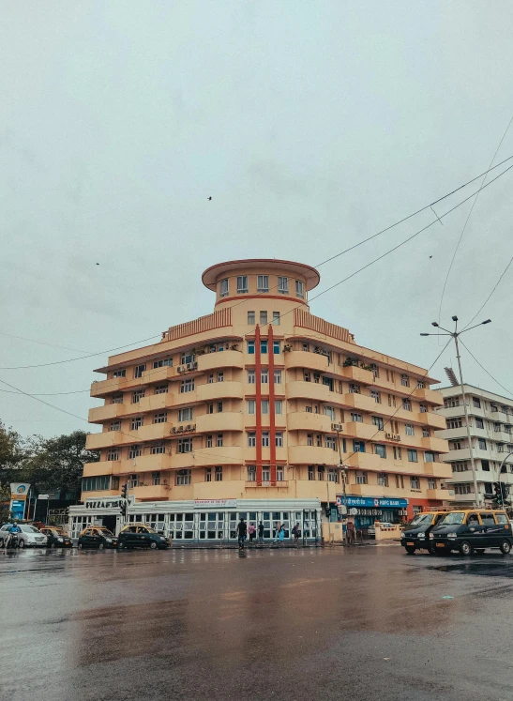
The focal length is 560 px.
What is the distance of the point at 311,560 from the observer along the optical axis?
21.9 meters

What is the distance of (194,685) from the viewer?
5.30 meters

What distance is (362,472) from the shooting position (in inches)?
1893

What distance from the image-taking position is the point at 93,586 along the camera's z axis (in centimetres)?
1349

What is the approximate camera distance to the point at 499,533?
79.3ft

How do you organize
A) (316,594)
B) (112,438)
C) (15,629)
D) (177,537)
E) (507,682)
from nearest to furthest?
(507,682) < (15,629) < (316,594) < (177,537) < (112,438)

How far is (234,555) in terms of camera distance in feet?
89.8

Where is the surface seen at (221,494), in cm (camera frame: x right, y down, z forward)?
(-255, 1053, 4100)

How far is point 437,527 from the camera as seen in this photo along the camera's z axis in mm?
24250

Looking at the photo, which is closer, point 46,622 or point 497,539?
point 46,622

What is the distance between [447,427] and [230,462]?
35962mm

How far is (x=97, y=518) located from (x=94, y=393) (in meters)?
11.5

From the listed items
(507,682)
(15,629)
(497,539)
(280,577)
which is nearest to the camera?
(507,682)

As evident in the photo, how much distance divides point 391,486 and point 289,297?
1988 cm

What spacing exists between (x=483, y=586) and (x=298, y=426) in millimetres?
29734

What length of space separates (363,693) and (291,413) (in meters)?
37.7

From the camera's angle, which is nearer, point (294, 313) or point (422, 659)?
point (422, 659)

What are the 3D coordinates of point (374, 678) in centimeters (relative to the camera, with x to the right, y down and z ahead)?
(116, 322, 548)

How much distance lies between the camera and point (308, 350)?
45781 millimetres

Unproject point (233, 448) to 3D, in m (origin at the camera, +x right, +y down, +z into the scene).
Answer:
(-1.67, 7.24, 41.50)

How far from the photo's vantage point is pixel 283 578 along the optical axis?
14758 millimetres

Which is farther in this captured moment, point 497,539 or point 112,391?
point 112,391

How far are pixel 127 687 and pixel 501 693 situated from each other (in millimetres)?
3435
